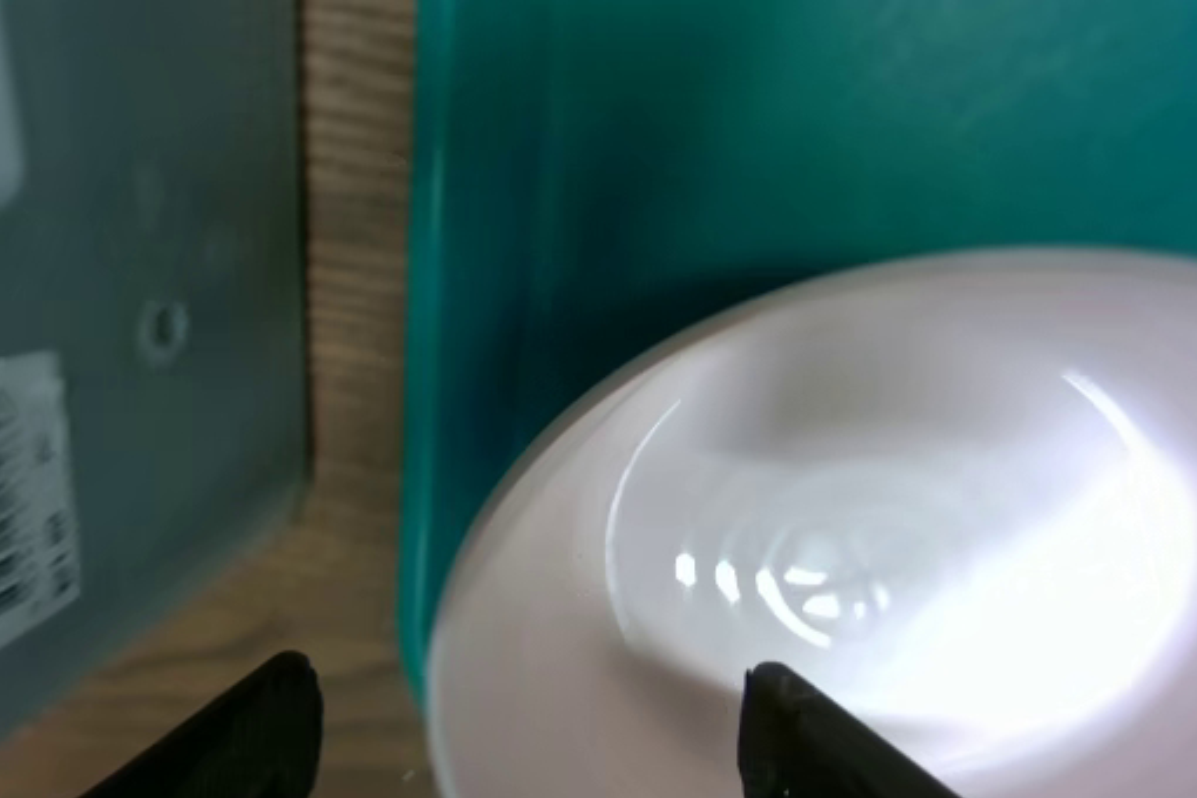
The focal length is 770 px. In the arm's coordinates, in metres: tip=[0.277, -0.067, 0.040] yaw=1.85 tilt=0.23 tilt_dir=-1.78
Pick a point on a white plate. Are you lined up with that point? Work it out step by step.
White plate: pixel (1008, 414)
Going straight down, the gripper lands at: (582, 520)
Offset right in the picture: about 0.063 m
Offset up in the picture: about 0.030 m
Picture right, in the arm's axes = (cos(yaw), sin(yaw)) = (cos(1.85), sin(1.85)) = (-0.276, 0.961)
Picture up, in the arm's axes = (-sin(yaw), cos(yaw)) = (-0.961, -0.276)
Move = offset right * picture right + offset up * picture up = 0.063 * (-0.276, 0.961) + 0.030 * (-0.961, -0.276) = (-0.046, 0.052) m
Goal = tip + move = (0.277, -0.067) + (-0.046, 0.052) = (0.231, -0.015) m
Distance to move = sqrt((-0.046)^2 + 0.052^2) = 0.069 m
Lined up (within 0.02 m)? 0.069 >= 0.02, so no
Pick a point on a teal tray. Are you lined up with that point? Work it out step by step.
Teal tray: pixel (684, 151)
Going straight down, the gripper lands at: (582, 520)
Offset right in the picture: about 0.014 m
Offset up in the picture: about 0.065 m
Picture right, in the arm's axes = (cos(yaw), sin(yaw)) = (cos(1.85), sin(1.85)) = (-0.276, 0.961)
Picture up, in the arm's axes = (-sin(yaw), cos(yaw)) = (-0.961, -0.276)
Move = offset right * picture right + offset up * picture up = 0.014 * (-0.276, 0.961) + 0.065 * (-0.961, -0.276) = (-0.066, -0.004) m
Goal = tip + move = (0.277, -0.067) + (-0.066, -0.004) = (0.211, -0.071) m
Distance to move = sqrt((-0.066)^2 + (-0.004)^2) = 0.066 m
Lined up (within 0.02 m)? 0.066 >= 0.02, so no
